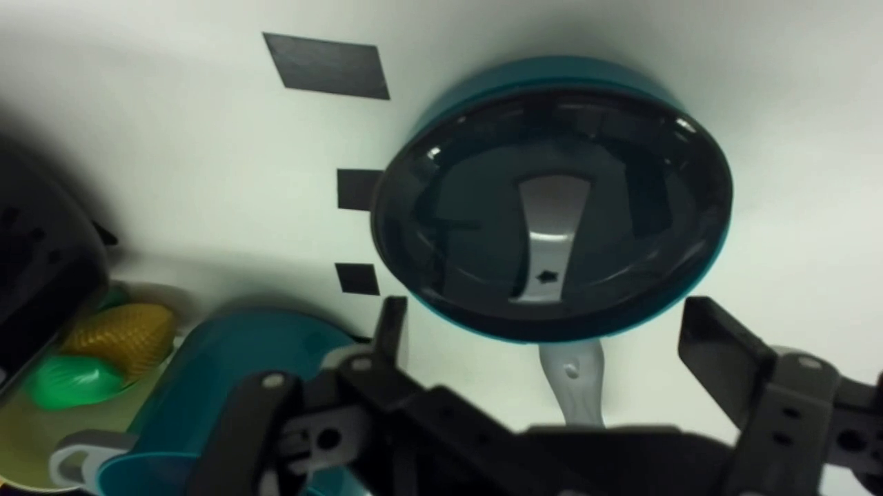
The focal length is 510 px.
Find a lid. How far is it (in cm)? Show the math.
Position in the image: (550, 212)
Opposite edges: (372, 214), (729, 214)
Apparent size = 729 - 372 = 357 px
Physical size ~ 11.4 cm
Distance = focal length * physical size / apparent size = 510 * 11.4 / 357 = 16.3 cm
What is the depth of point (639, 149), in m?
0.147
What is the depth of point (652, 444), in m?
0.092
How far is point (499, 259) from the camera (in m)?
0.182
